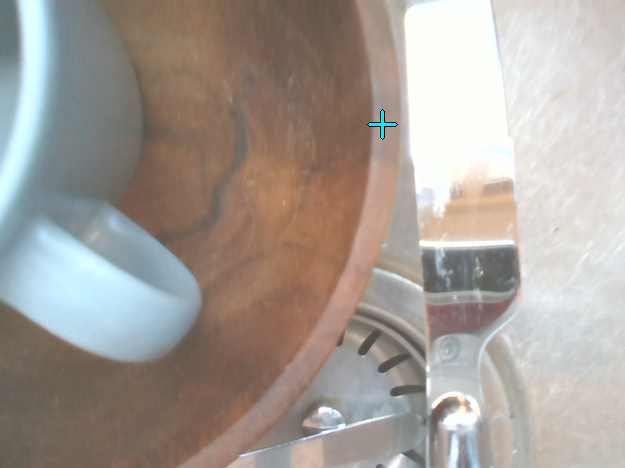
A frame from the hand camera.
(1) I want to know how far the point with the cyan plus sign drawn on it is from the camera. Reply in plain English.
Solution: The point with the cyan plus sign drawn on it lies at roughly 121 millimetres from the camera.
